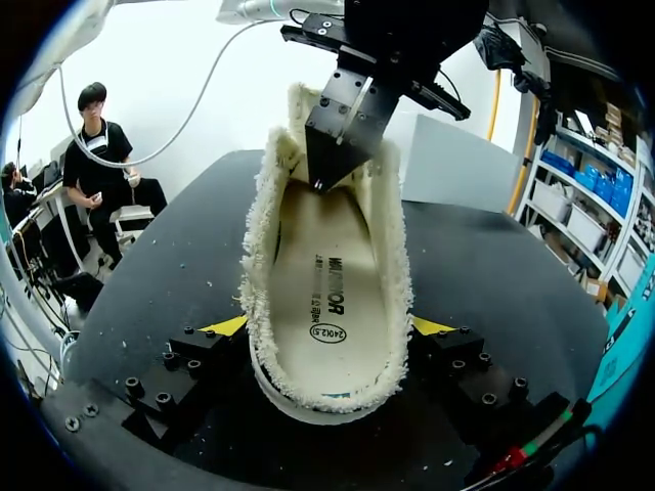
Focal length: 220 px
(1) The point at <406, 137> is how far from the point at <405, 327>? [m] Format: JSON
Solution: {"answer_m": 0.298}
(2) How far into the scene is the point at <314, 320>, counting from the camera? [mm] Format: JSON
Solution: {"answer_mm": 103}
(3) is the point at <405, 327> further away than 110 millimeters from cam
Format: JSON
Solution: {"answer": false}
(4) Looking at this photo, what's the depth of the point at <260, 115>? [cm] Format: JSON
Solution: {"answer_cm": 118.7}
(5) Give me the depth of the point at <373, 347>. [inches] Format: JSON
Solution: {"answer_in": 3.5}
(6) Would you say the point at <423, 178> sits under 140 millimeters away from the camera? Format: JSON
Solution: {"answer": false}
